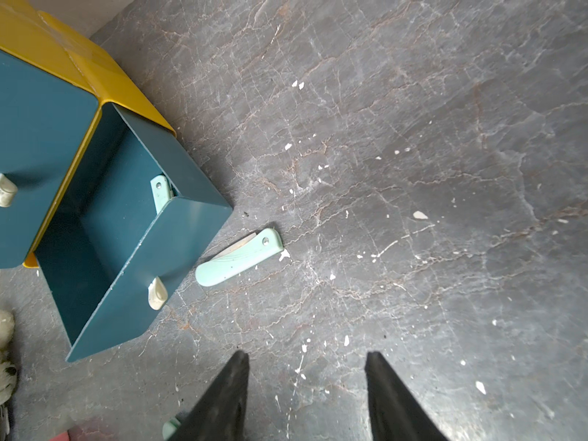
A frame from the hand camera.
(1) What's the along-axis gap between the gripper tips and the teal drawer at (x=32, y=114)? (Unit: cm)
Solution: 13 cm
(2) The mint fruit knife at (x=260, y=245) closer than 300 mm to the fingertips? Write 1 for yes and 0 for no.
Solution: 1
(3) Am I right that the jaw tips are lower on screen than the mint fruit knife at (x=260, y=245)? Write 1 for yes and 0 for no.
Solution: 1
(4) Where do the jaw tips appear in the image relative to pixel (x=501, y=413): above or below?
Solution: above
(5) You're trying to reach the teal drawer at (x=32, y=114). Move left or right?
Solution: left
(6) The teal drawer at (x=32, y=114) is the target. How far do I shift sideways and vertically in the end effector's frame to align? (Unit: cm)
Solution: 21 cm to the left, 7 cm up
